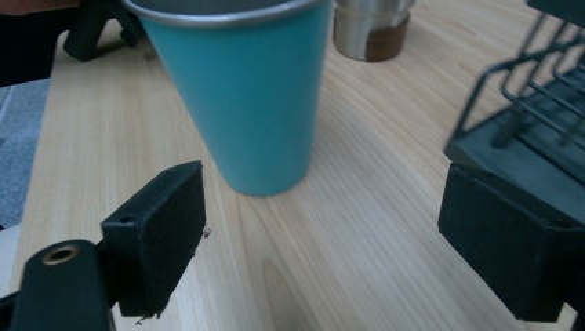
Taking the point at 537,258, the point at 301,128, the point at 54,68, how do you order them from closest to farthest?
the point at 537,258 → the point at 301,128 → the point at 54,68

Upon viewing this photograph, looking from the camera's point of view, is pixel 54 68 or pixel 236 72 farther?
pixel 54 68

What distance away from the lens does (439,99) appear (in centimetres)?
23.7

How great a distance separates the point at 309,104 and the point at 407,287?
0.101m

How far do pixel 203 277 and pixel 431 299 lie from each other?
4.40 inches

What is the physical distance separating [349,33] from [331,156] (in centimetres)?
13.2

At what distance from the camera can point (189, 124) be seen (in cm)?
23.2

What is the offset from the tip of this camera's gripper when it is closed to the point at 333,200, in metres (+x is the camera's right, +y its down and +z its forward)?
(0.016, 0.012, 0.067)

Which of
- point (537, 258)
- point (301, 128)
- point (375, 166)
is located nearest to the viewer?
point (537, 258)

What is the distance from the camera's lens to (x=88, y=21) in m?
0.284

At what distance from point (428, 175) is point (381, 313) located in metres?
0.091

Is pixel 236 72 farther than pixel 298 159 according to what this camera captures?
No

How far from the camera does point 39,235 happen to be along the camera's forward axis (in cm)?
17.4

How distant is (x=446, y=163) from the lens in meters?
0.194

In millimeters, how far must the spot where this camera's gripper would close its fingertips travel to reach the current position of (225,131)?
53

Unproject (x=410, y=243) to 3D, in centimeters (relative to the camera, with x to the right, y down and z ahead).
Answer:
(6.4, 4.1, 15.9)

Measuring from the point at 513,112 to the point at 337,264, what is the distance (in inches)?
4.96

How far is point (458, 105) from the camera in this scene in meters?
0.232

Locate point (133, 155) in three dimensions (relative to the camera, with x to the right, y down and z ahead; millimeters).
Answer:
(-113, -8, 214)

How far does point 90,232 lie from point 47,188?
56 mm

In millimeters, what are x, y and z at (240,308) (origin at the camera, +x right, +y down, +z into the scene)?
(-24, 68, 142)

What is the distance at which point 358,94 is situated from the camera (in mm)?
246

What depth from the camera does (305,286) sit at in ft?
0.484

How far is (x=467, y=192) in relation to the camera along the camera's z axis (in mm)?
82

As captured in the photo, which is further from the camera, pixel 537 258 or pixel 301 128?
pixel 301 128

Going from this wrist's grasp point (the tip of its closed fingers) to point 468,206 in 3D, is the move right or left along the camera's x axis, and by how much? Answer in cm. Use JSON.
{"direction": "right", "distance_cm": 3.9}

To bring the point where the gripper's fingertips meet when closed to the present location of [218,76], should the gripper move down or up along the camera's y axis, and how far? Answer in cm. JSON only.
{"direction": "up", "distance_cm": 4.2}
